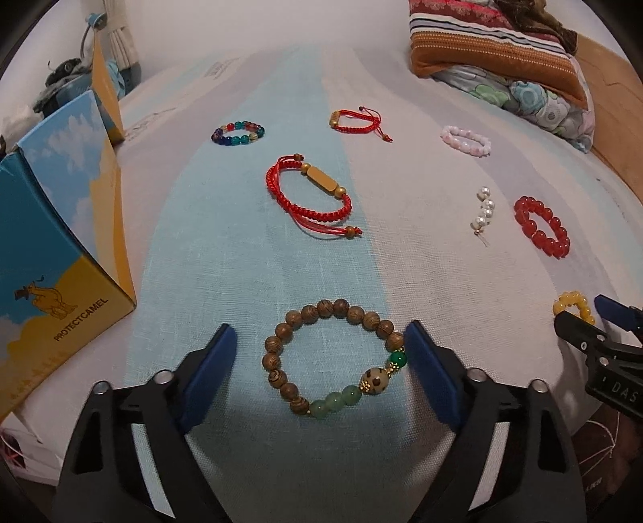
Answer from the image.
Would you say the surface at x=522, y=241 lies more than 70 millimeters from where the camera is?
Yes.

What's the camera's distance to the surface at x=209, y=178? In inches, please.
Approx. 7.3 inches.

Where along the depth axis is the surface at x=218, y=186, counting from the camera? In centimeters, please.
Approx. 17.6 centimeters.

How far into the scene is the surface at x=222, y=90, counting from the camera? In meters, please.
Approx. 0.448 meters.

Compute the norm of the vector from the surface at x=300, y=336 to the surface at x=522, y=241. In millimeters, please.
Approx. 184 millimeters.

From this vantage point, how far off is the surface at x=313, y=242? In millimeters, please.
Approx. 142 millimeters.

